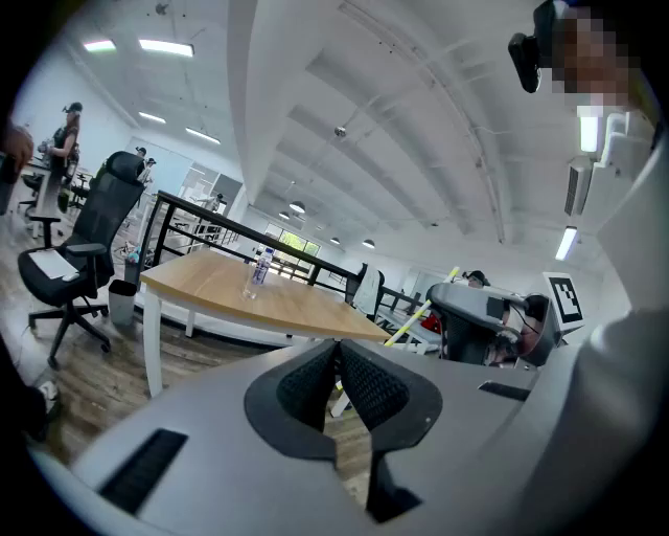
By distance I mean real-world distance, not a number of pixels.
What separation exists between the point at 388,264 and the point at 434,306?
7.520 meters

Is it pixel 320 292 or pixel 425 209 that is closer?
pixel 320 292

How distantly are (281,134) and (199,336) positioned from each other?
483.8cm

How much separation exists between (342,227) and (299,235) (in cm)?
214.1

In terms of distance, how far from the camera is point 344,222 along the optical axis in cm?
759.2

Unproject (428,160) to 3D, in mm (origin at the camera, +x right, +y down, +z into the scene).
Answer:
(2083, -2385, 2874)

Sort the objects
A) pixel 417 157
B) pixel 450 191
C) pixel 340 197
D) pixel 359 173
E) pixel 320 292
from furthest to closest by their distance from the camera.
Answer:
pixel 340 197 → pixel 359 173 → pixel 450 191 → pixel 417 157 → pixel 320 292

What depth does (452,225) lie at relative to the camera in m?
4.652

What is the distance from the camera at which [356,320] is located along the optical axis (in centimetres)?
103.2

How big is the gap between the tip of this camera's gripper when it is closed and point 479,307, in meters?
0.143

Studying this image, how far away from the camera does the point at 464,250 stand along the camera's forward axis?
4.813 meters

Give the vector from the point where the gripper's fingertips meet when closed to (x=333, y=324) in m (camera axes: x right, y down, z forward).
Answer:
(-0.018, 0.252, 0.693)

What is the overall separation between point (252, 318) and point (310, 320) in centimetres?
27.3

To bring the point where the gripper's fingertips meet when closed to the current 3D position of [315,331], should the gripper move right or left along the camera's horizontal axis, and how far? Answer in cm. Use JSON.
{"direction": "left", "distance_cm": 10.1}

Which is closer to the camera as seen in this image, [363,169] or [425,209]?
[363,169]

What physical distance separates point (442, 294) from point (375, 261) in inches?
304.23

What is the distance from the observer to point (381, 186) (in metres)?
4.536

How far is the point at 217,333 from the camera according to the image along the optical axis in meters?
1.340

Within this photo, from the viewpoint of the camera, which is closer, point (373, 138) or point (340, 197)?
point (373, 138)

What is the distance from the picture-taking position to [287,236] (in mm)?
7216

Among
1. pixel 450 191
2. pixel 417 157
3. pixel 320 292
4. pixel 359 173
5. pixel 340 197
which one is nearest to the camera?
pixel 320 292

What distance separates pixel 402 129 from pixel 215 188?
5.986 meters

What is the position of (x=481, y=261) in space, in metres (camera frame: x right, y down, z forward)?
(5.076, -0.172, 4.350)

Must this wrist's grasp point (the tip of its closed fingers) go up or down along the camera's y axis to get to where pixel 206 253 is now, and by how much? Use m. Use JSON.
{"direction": "up", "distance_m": 0.138}

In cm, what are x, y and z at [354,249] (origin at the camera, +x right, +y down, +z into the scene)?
(99.3, -85.8, 811.9)

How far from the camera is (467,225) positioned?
434.6 centimetres

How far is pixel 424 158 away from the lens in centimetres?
285.9
